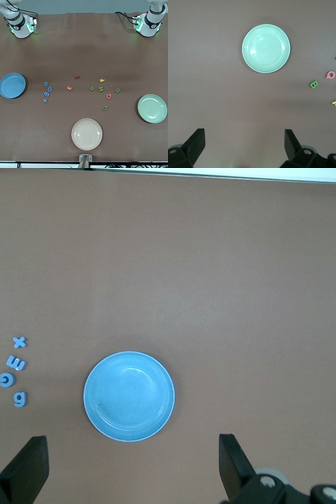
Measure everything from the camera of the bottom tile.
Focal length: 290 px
The true width of the blue plate near column 129, row 397 is 20 centimeters.
The blue plate near column 129, row 397 is at a depth of 65 centimeters.
